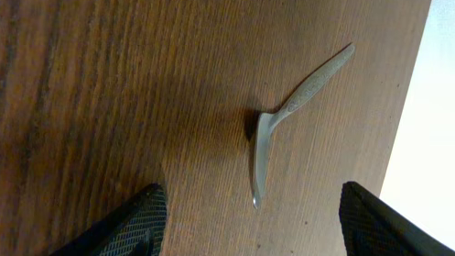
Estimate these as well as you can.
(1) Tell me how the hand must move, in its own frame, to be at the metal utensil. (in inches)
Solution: 0.3 right, then 0.0 up, then 1.8 forward
